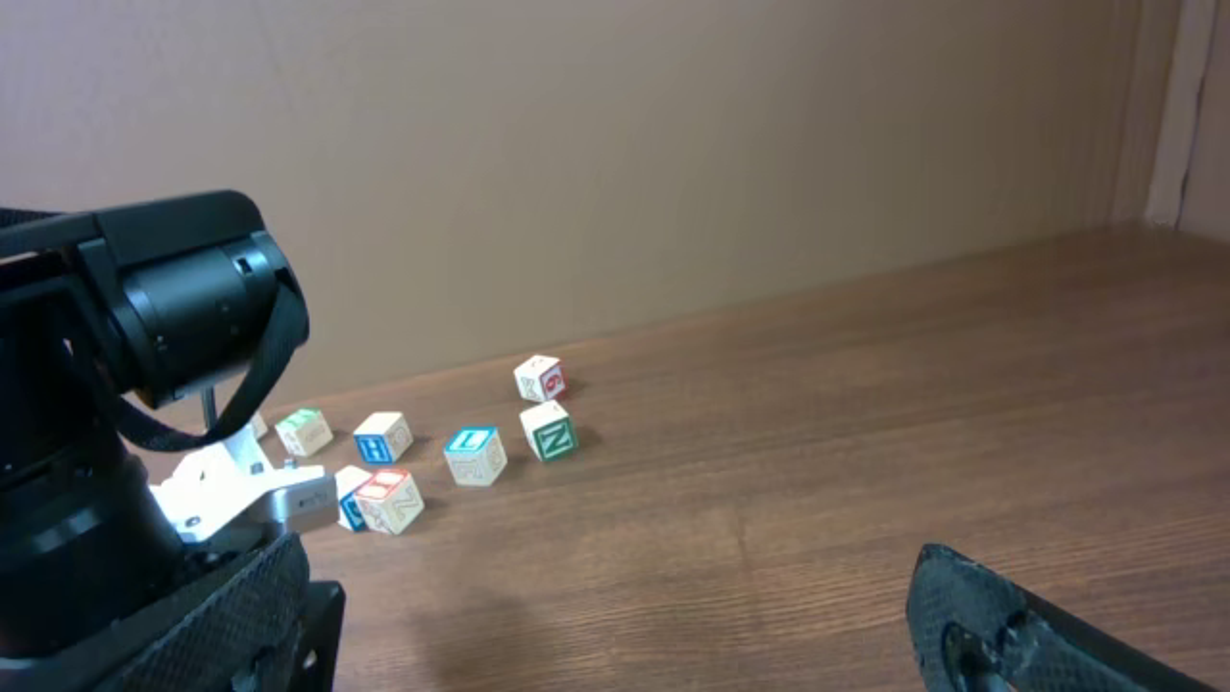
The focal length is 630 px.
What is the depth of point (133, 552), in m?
0.20
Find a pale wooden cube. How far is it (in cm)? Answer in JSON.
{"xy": [541, 373], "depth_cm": 52.4}
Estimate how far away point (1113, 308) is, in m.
0.48
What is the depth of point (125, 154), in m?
0.56
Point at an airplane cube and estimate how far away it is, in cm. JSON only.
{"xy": [475, 458], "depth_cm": 43.5}
